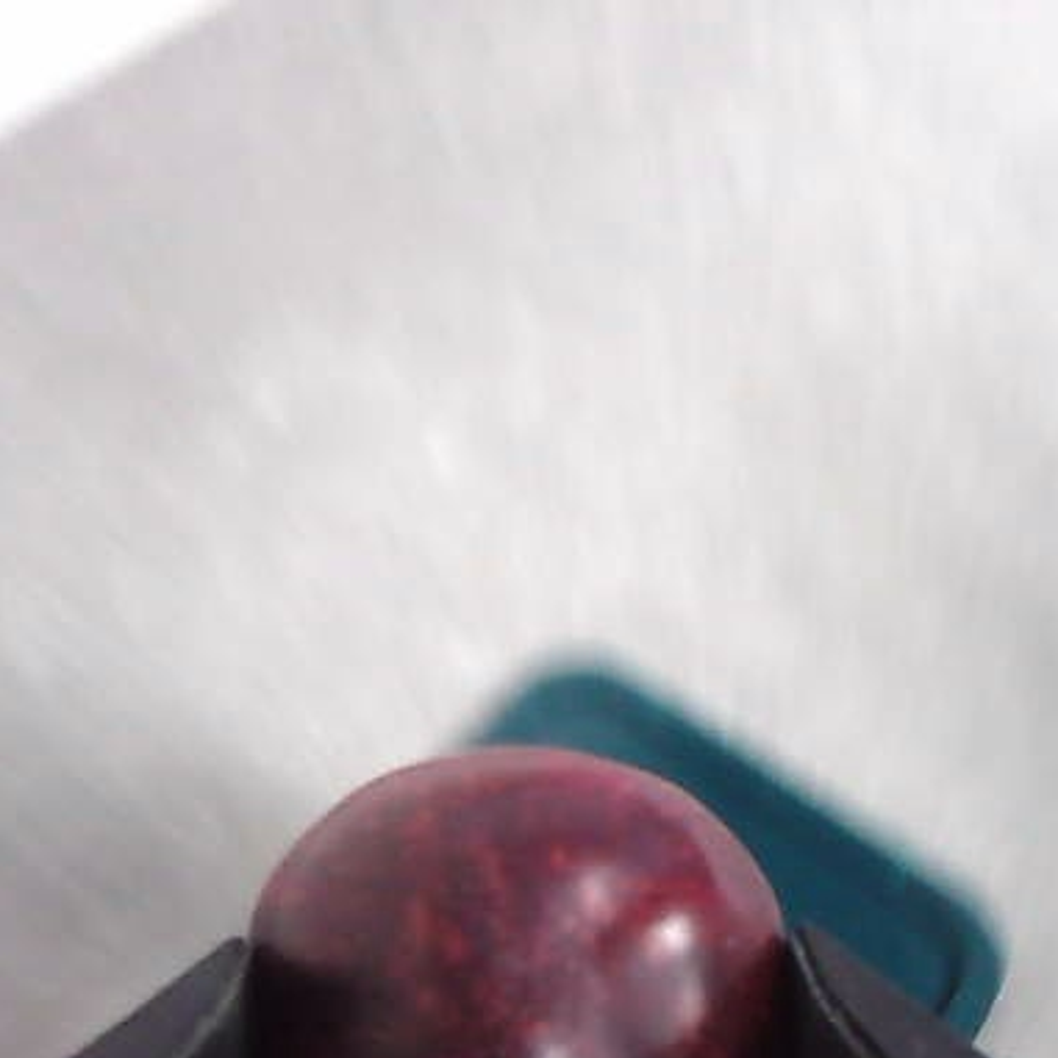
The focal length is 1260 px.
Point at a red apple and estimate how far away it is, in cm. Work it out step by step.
Pixel: (520, 992)
Endpoints: (251, 1039), (784, 1039)
Apparent size = 784 - 251 = 533 px
Real size: about 4.8 cm
Depth = focal length * real size / apparent size = 1260 * 4.8 / 533 = 11.3 cm
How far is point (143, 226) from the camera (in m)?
0.52
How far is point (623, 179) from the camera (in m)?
0.55
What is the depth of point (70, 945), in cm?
35.5
